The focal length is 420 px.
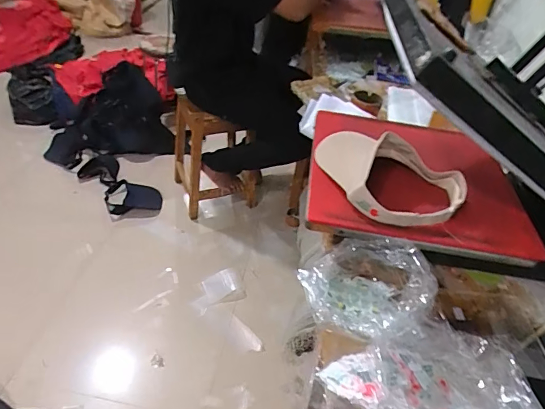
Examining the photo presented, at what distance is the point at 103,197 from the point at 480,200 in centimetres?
163.1

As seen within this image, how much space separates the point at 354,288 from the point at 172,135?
1.918 metres

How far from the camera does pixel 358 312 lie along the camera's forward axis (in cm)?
65.2

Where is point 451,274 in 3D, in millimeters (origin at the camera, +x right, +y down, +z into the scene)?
(323, 127, 751)

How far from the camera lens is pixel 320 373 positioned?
0.567 m

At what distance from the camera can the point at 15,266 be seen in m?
1.798

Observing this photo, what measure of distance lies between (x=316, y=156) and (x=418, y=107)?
71.2 cm

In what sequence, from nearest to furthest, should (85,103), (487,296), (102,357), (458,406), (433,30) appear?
(458,406), (433,30), (487,296), (102,357), (85,103)

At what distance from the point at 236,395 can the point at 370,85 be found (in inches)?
44.00

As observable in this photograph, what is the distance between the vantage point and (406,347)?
0.592 m

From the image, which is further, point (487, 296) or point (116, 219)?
point (116, 219)

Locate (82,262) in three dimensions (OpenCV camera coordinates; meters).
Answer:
(-0.777, 0.240, 1.701)

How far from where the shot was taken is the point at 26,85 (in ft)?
8.186

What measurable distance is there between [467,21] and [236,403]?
1.559 meters

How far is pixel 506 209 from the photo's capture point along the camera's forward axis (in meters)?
0.721

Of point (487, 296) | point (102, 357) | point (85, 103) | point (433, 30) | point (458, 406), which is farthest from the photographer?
point (85, 103)

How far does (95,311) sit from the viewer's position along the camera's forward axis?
1.533 metres

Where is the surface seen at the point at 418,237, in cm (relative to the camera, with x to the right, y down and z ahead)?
(23.1, 5.2, 65.7)

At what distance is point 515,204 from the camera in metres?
0.736

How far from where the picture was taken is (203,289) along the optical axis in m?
1.576

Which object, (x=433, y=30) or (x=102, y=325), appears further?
(x=102, y=325)

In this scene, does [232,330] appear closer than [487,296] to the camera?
No

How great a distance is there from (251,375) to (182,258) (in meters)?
0.573
